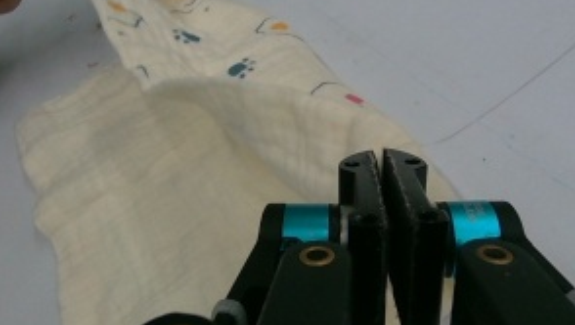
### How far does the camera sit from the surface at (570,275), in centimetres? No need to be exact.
Around 14 centimetres.

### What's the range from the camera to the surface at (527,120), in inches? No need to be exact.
Around 7 inches.

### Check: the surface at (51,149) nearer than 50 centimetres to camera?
Yes.

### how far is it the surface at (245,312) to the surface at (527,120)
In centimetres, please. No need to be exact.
Around 16 centimetres.

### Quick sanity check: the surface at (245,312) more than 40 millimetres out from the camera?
Yes.

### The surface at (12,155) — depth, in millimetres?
Around 309 millimetres.

